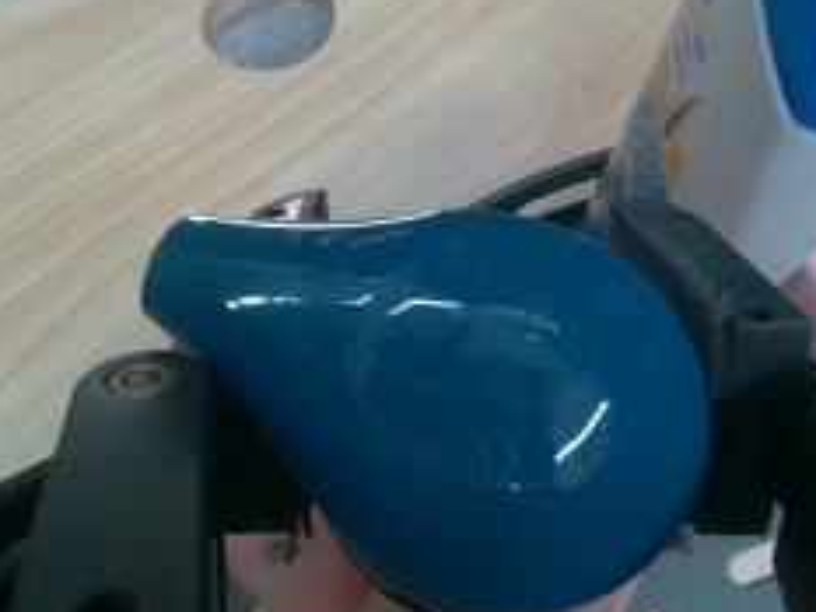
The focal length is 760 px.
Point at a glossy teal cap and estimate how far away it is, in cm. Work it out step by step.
Location: (453, 361)
Edge pixels: (339, 226), (631, 574)
Size in the image = √((631 − 339)² + (574 − 226)²) = 454 px
Real size ≈ 4.5 cm
Depth = focal length × real size ÷ size in the image = 760 × 4.5 ÷ 454 = 7.5 cm
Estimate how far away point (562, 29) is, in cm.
28.1
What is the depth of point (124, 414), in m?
0.069
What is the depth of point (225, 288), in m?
0.081
